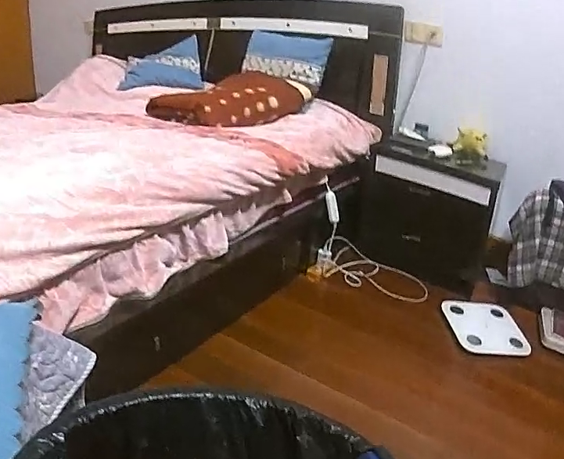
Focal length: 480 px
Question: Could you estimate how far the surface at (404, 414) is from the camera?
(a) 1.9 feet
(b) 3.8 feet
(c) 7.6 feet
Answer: (b)

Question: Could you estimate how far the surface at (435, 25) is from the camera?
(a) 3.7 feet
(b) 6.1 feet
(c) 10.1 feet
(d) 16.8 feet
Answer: (b)

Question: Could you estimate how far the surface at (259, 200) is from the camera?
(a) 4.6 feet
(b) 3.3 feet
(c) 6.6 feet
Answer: (a)

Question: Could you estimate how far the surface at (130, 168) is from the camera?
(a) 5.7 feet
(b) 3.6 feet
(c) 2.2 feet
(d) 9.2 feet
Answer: (b)

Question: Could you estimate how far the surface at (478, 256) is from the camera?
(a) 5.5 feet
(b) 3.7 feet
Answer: (a)

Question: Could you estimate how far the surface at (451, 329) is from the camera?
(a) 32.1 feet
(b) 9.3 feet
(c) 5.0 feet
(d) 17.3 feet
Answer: (c)

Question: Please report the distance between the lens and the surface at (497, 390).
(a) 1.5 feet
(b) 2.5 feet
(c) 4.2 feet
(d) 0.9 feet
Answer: (c)

